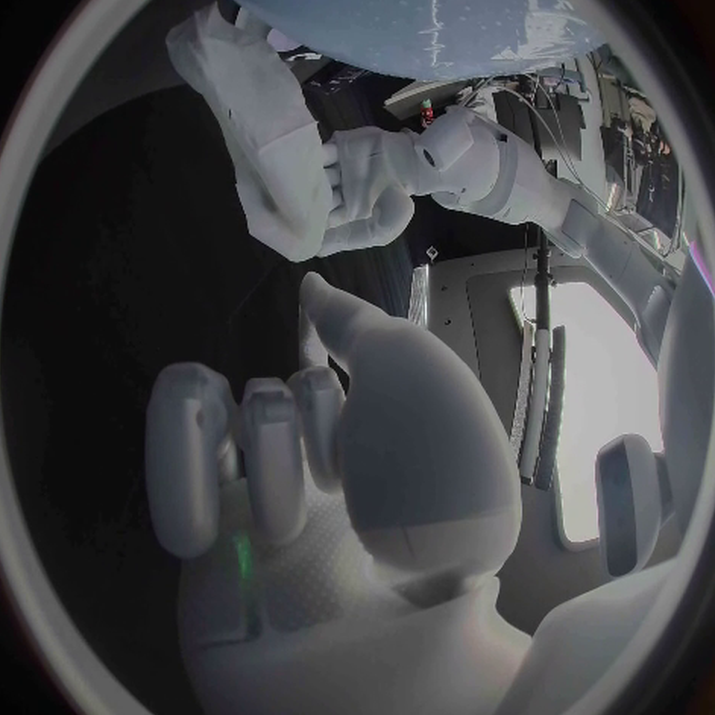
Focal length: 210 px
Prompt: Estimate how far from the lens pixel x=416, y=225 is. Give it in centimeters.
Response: 255.3 cm

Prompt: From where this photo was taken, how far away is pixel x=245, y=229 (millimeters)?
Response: 517 mm

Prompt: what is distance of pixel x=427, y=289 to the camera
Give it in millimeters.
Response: 2468 mm

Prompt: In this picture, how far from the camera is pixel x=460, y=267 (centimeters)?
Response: 239.6 cm

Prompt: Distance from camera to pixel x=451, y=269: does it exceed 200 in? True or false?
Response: false

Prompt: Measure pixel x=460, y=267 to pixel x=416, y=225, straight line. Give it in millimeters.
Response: 764 mm

